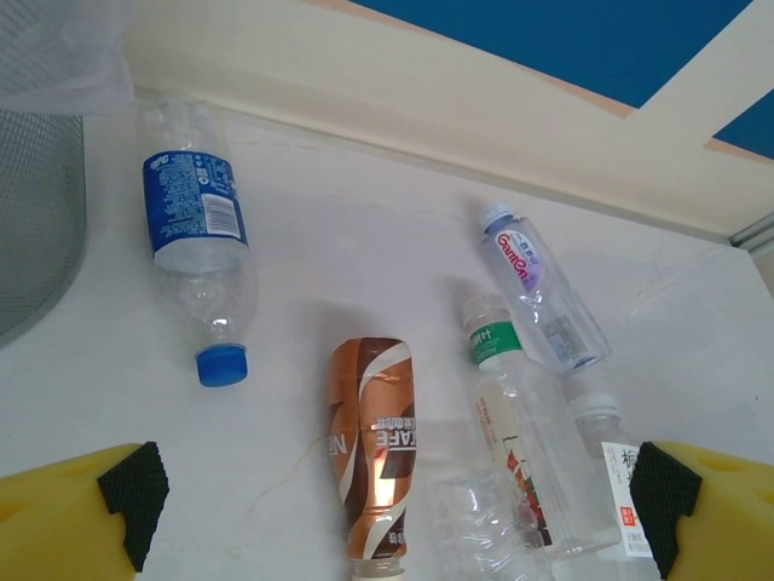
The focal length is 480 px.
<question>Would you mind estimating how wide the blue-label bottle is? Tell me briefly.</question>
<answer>Something like 6.3 centimetres.</answer>
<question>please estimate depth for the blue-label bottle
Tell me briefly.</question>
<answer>Depth: 31.6 centimetres.</answer>
